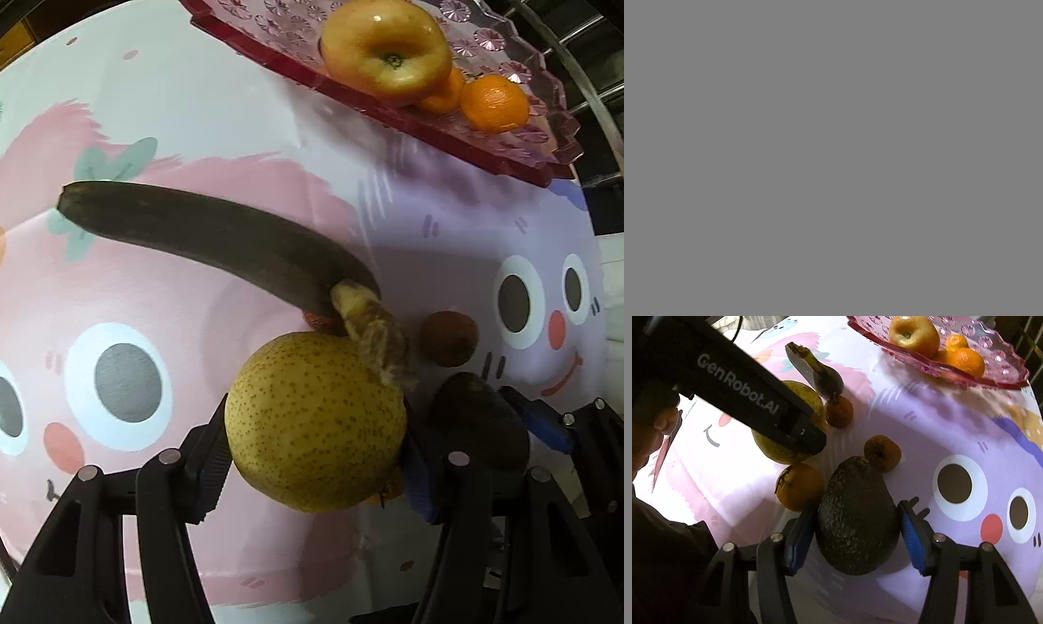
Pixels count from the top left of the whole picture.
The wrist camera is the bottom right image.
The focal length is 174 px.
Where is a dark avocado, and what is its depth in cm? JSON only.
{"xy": [857, 518], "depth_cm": 8.6}
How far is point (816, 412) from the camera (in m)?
0.111
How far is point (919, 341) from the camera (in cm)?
15.2
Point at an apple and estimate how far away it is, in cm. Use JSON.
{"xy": [913, 333], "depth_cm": 15.1}
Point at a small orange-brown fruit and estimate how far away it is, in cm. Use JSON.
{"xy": [839, 411], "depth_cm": 16.3}
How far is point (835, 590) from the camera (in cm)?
11.7
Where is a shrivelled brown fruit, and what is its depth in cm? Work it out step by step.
Location: (882, 453)
Opposite edges: (867, 440), (897, 465)
Size in the image = sqrt((897 - 867)**2 + (465 - 440)**2) = 39 px
Actual size ~ 3.3 cm
Depth = focal length * actual size / size in the image = 174 * 3.3 / 39 = 14.7 cm
